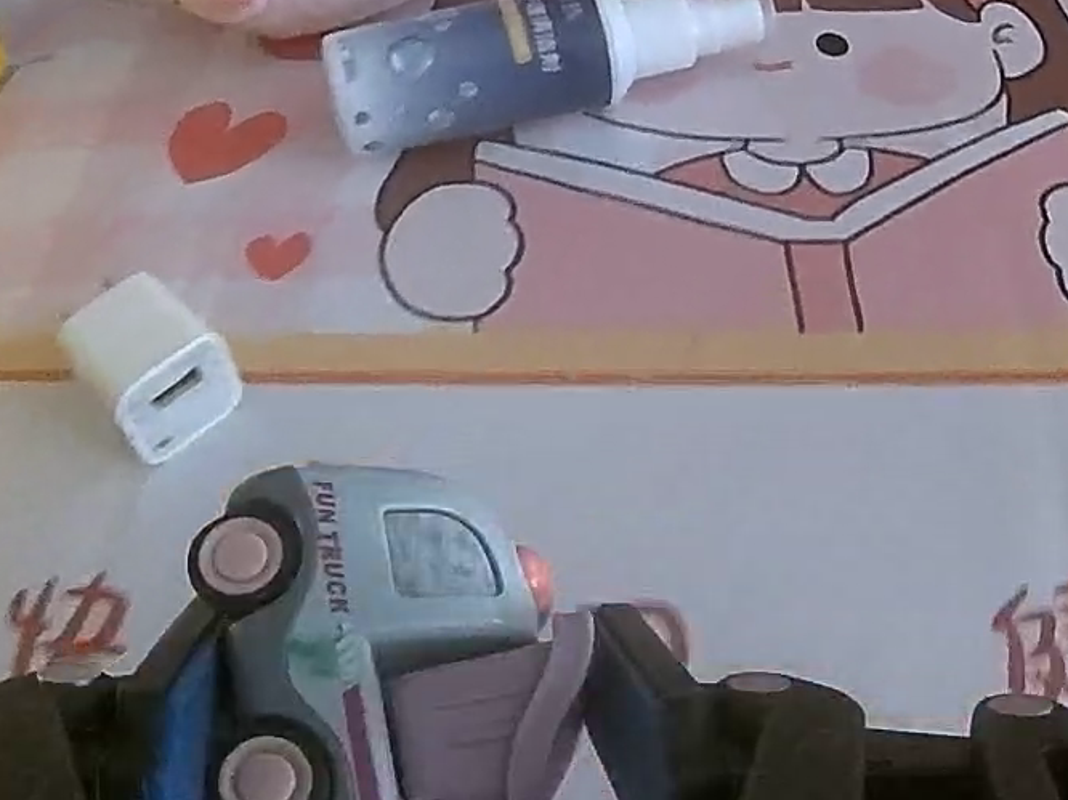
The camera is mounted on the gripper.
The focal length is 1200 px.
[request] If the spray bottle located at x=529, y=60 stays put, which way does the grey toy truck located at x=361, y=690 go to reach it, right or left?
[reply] right
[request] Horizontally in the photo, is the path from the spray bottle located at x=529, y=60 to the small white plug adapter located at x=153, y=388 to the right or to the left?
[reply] left
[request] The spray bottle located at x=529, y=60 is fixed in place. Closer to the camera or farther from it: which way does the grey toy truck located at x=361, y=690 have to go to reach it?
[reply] farther
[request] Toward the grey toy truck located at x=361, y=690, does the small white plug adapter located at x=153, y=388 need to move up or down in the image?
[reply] down
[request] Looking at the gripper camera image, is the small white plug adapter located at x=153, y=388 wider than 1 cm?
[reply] yes
